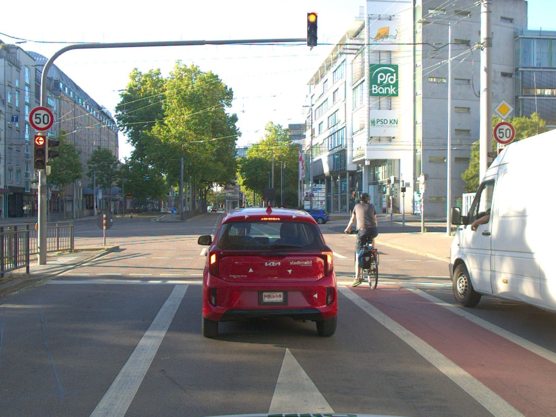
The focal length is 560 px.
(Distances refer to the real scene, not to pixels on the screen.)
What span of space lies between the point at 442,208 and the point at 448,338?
59.4 metres

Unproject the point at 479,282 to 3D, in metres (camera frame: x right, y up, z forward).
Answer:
(3.12, -1.09, 8.67)

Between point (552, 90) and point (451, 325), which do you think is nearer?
point (451, 325)

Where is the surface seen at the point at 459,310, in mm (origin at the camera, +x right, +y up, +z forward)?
(2806, -1504, 8636)

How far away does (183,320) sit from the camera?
7.55 meters

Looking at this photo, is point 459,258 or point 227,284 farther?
point 459,258

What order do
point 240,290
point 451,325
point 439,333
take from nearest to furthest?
point 240,290
point 439,333
point 451,325

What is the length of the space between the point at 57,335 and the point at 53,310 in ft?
5.25

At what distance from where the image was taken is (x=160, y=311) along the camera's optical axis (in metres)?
8.21

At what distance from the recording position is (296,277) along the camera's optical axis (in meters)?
6.35

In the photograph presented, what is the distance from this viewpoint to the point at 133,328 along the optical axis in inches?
281

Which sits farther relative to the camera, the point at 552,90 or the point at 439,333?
the point at 552,90

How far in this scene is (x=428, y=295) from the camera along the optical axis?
10060mm

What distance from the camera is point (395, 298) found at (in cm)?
984

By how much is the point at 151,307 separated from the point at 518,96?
66496mm

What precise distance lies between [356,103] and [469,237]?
6968 cm

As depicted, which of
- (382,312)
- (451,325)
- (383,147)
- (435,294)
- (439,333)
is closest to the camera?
(439,333)

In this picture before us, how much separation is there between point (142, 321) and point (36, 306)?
2.21 m

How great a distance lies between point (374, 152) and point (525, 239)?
6183 centimetres

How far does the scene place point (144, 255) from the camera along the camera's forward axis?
17.3 m

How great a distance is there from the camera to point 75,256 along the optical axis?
643 inches

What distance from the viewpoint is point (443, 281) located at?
39.7ft

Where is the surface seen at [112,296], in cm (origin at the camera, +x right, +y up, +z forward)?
(-278, -141, 950)
